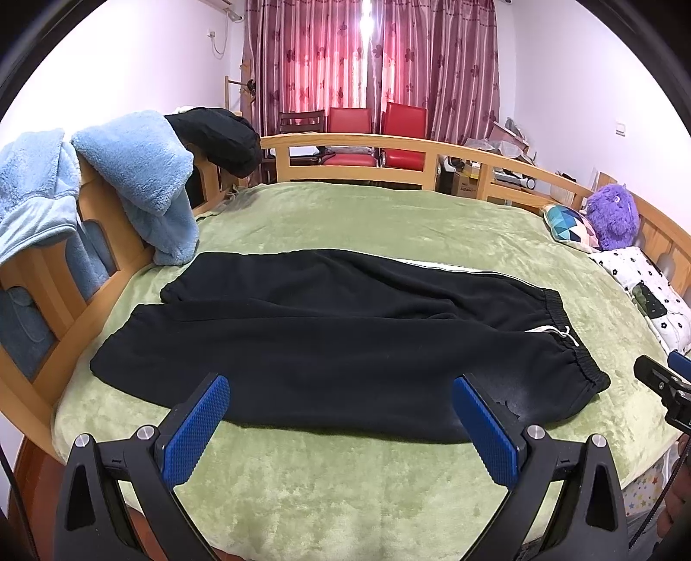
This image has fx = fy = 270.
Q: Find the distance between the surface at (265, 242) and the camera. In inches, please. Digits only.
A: 28.3
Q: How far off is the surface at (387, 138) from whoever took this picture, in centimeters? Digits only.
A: 95.5
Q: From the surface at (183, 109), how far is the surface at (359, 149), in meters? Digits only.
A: 1.272
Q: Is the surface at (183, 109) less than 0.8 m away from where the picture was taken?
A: no
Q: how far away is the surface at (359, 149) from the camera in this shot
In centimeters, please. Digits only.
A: 173.9
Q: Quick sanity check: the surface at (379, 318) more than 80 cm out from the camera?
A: no
